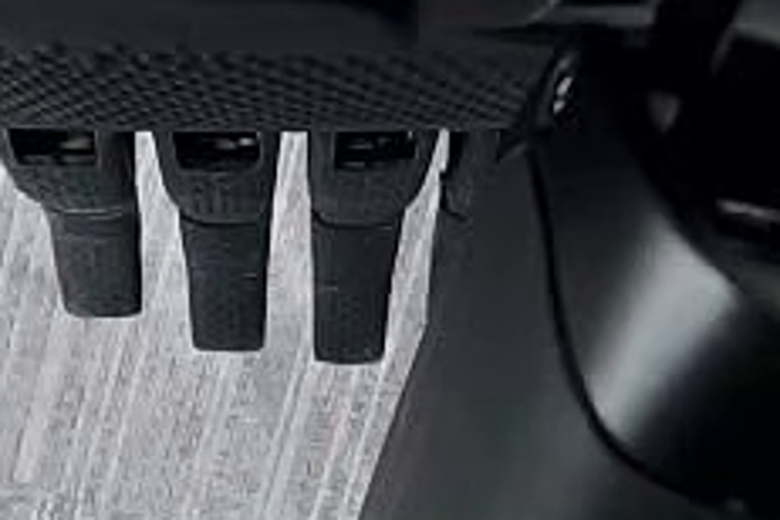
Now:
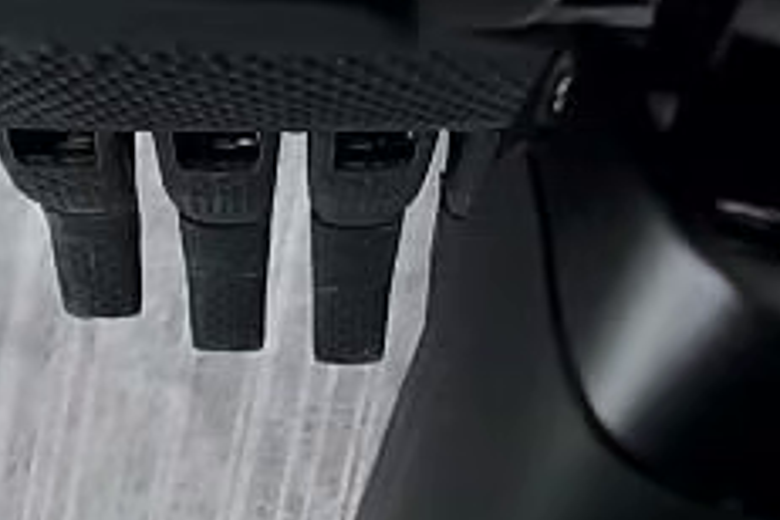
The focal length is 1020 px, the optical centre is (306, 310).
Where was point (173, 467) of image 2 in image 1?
[217, 435]
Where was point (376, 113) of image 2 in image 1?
on the gripper
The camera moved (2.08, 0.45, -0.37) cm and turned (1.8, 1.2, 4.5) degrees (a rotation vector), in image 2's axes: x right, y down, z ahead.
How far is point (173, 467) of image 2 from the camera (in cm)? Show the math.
Same point in image 1: (217, 435)
Lens distortion: small
With the camera's turn undone = (217, 435) rotated by (-1.8, -1.2, -4.5) degrees = (206, 475)
Disparity in x = 206 − 173 = 33 px
Pixels from centre = 206 − 306 = -100 px
Depth = (focal length × move right − pixels from centre × move ahead) / disparity = (1020 × 2.08 − (-100) × (-0.37)) / 33 = (2121.6 − 37) / 33 = 2084.6 / 33 = 63.2 cm
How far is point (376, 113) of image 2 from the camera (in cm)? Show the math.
Same point in image 1: it moves with the camera, so can't triangulate
Estimated depth ≈ 8.1 cm
